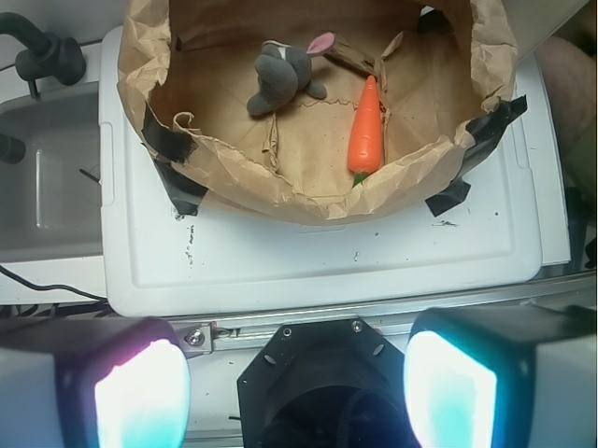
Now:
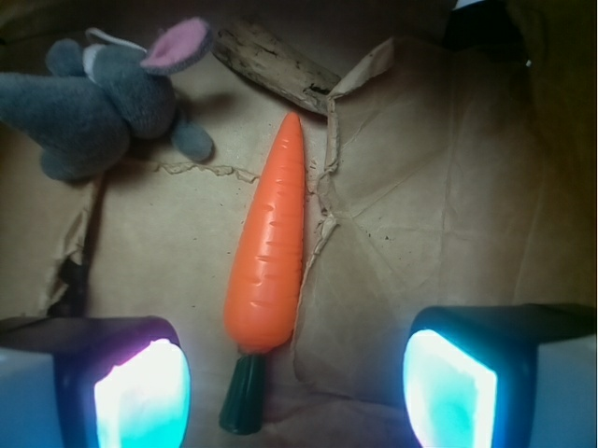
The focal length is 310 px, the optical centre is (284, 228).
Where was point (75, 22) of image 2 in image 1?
[236, 40]
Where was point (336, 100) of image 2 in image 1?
[383, 59]
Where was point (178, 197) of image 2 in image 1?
[313, 117]
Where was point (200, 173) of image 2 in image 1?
[321, 104]
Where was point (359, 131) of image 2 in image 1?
[392, 72]
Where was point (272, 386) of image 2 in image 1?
hidden
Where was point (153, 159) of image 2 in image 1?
[297, 101]
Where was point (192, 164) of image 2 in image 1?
[317, 101]
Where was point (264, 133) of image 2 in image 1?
[347, 82]
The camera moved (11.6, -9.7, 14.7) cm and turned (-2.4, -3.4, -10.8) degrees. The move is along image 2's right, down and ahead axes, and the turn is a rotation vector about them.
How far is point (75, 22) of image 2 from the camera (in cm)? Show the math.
Match in image 1: (236, 40)
Lens distortion: too large to triangulate
Estimated depth ≈ 14.6 cm
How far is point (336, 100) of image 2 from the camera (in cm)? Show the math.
Match in image 1: (383, 59)
Lens distortion: small
With the camera's turn undone = (383, 59) rotated by (2.4, 3.4, 10.8) degrees = (439, 62)
Shift in x = 439 − 336 = 103 px
Pixels from centre = 439 − 284 = 155 px
Depth = (focal length × move right − pixels from centre × move ahead) ÷ shift = (310 × 11.6 − 155 × 14.7) ÷ 103 = (3596 − 2278.5) ÷ 103 = 1317.5 ÷ 103 = 12.8 cm
